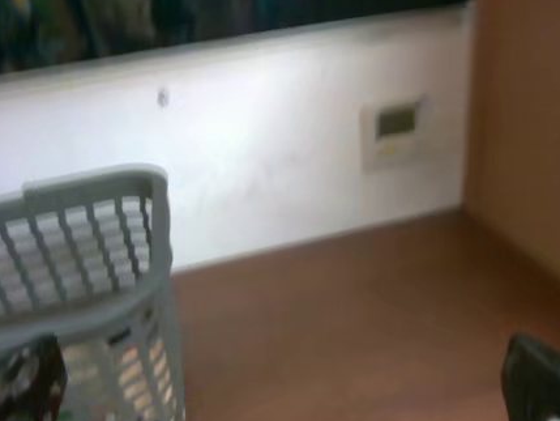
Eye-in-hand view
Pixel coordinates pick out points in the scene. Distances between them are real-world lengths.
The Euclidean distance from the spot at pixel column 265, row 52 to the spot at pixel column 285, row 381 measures 50.3 centimeters.
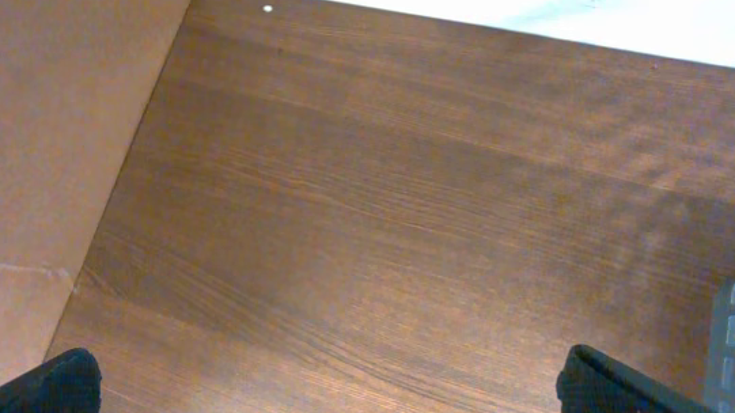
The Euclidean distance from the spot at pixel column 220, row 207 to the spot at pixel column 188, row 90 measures 16.5 centimeters.
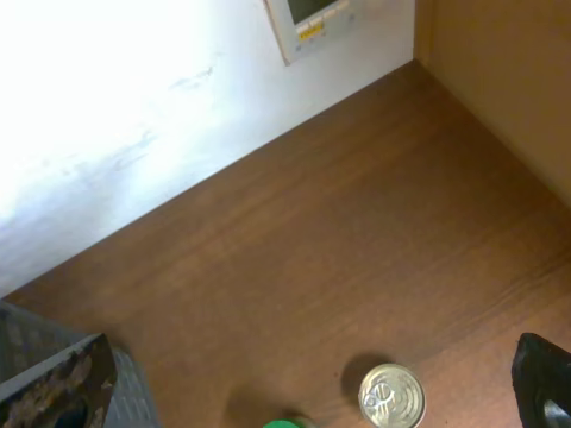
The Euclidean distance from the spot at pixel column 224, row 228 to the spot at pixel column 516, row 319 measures 43.2 centimeters.
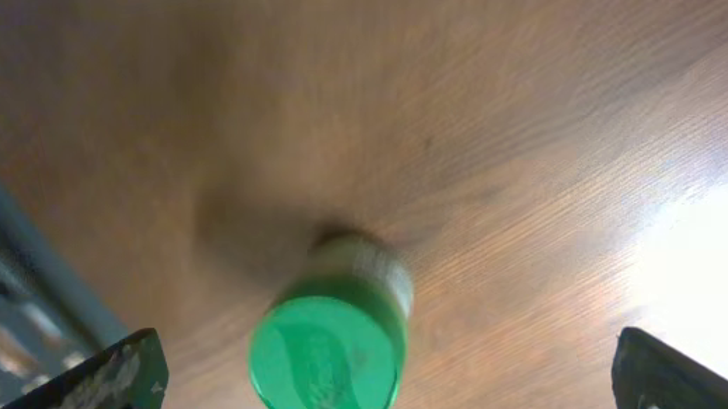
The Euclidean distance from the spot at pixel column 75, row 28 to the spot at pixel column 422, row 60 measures 20.3 centimeters.
